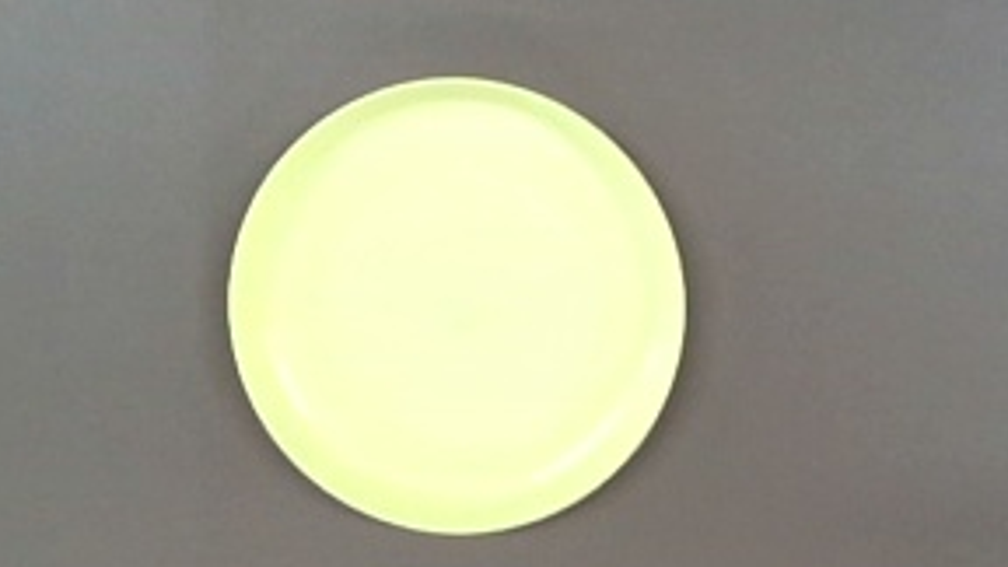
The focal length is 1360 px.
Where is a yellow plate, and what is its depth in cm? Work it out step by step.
Pixel: (456, 292)
Edges: (295, 145), (617, 466)
Span in pixels = √((617 − 295)² + (466 − 145)²) = 455 px
Physical span ≈ 18.4 cm
Depth = focal length × physical span / span in pixels = 1360 × 18.4 / 455 = 55.0 cm
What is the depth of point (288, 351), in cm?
56.4
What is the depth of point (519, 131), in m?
0.542
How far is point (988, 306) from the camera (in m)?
0.561
